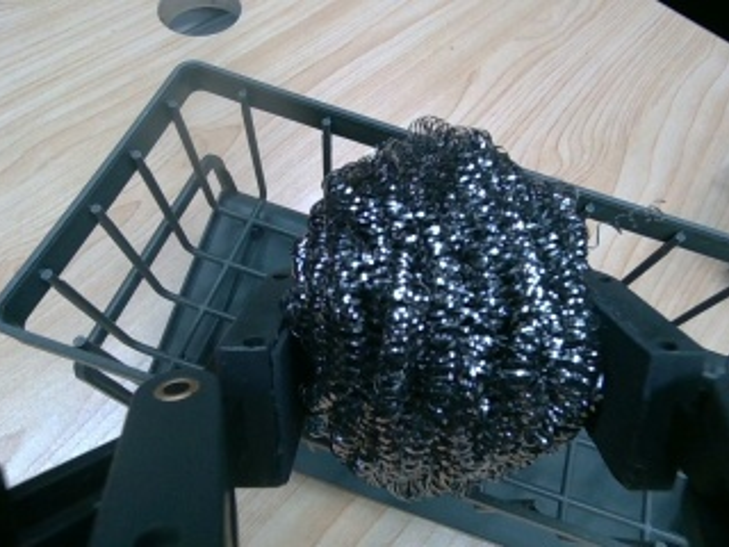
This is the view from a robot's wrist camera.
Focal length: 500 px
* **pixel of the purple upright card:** Not in frame
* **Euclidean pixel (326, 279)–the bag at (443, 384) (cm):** Not visible
